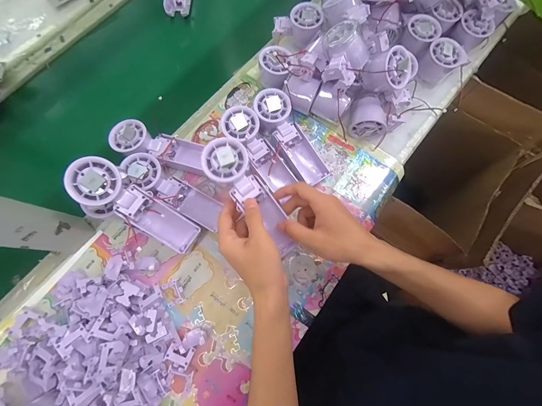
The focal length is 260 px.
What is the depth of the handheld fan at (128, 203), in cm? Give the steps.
Opposite edges: (68, 165), (186, 251)
True span ≈ 19.6 cm
Span in the image = √((186 − 68)² + (251 − 165)²) = 146 px
Depth = focal length × true span ÷ span in the image = 260 × 19.6 ÷ 146 = 34.9 cm
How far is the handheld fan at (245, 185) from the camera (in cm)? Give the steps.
Opposite edges: (203, 147), (295, 245)
True span ≈ 17.6 cm
Span in the image = √((295 − 203)² + (245 − 147)²) = 134 px
Depth = focal length × true span ÷ span in the image = 260 × 17.6 ÷ 134 = 34.1 cm
